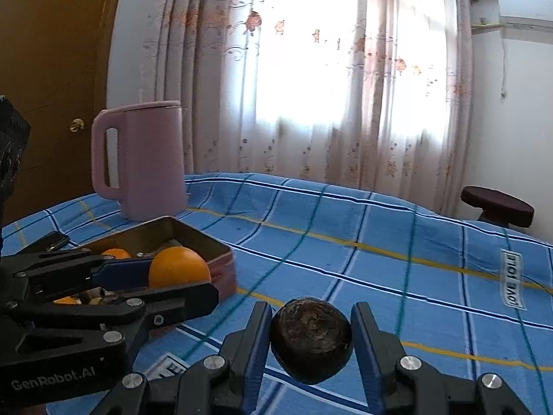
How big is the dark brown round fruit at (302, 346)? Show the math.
Real size ≈ 3.6 cm
Edges: (281, 366), (341, 311)
Apparent size = sqrt((341 - 281)^2 + (366 - 311)^2) = 81 px
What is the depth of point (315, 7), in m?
1.008
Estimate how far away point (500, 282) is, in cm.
30.9
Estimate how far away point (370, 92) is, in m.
1.357
